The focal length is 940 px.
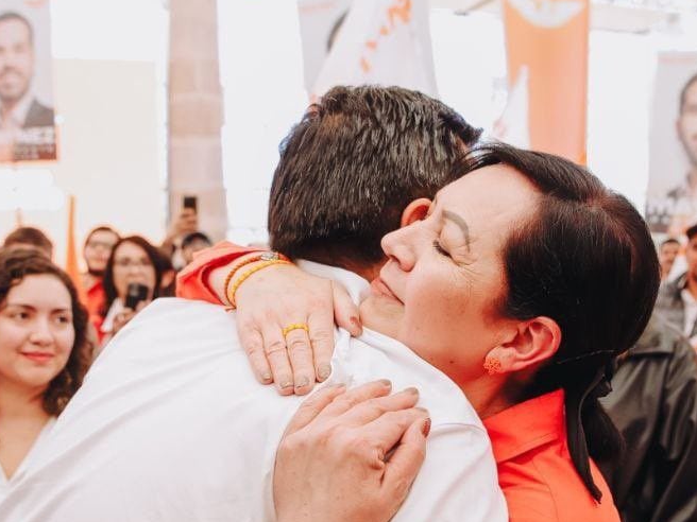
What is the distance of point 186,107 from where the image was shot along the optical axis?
949cm

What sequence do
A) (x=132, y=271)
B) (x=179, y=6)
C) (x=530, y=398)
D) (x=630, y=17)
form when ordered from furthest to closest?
(x=630, y=17)
(x=179, y=6)
(x=132, y=271)
(x=530, y=398)

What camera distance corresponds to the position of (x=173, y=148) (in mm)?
9465

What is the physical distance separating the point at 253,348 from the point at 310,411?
0.12 meters

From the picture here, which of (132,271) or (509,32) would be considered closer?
(132,271)

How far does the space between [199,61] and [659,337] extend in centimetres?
778

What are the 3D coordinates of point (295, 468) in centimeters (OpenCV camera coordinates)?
(-5, 21, 96)

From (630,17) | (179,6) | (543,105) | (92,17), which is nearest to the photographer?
(543,105)

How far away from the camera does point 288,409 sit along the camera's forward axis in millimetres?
1011

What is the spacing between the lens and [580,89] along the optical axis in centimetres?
672

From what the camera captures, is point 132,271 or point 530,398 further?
point 132,271

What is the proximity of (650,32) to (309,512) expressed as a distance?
18.6 m

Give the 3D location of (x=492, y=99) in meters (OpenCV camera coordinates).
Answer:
(2.37, -2.68, 15.94)

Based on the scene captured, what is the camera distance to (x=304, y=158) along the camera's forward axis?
4.23 feet

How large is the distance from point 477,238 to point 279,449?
347mm

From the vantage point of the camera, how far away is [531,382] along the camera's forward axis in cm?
124

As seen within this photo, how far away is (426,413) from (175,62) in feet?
29.4

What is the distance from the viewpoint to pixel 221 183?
967 centimetres

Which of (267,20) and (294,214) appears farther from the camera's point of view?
(267,20)

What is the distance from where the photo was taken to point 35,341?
8.36ft

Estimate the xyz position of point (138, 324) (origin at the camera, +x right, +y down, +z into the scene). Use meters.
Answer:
(-0.27, 0.08, 1.22)

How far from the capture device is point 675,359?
94.0 inches

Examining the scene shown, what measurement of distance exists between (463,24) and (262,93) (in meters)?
4.71
